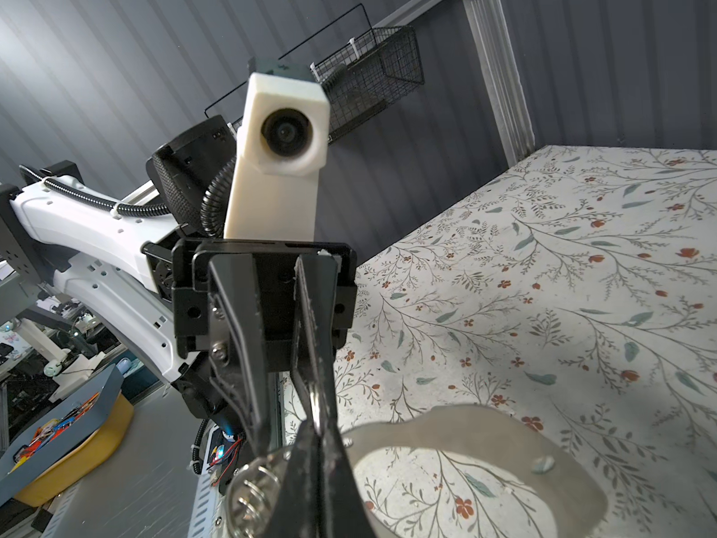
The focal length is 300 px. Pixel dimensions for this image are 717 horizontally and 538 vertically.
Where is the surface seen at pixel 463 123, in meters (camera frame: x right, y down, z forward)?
(0.242, -0.323, 0.752)

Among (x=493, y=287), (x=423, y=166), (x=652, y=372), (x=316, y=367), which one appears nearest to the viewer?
(x=316, y=367)

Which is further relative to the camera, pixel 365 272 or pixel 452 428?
pixel 365 272

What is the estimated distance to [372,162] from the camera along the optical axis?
0.718 m

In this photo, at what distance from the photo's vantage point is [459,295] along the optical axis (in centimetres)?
49.0

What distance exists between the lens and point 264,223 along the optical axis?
0.157m

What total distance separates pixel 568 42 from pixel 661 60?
14.8 cm

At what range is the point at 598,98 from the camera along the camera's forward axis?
1.954 ft

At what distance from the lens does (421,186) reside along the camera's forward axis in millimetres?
773

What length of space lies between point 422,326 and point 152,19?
0.702 m

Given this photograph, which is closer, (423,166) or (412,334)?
(412,334)

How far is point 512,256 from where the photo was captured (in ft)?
1.651

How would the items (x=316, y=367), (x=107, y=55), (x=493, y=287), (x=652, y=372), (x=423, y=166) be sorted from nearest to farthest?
(x=316, y=367), (x=652, y=372), (x=493, y=287), (x=107, y=55), (x=423, y=166)

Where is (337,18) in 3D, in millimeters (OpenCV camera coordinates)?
(-45, -468, 594)

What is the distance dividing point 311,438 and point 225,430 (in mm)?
443

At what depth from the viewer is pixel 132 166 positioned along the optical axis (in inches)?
22.57

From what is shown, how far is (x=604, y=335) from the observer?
34.8 centimetres

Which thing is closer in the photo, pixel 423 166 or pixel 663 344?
pixel 663 344

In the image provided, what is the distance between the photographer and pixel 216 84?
0.573 metres

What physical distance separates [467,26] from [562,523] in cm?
80.0

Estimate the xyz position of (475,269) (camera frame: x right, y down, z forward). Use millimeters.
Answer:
(184, 0, 519)

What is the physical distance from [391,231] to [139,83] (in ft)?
2.026

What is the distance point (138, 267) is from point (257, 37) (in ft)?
1.724
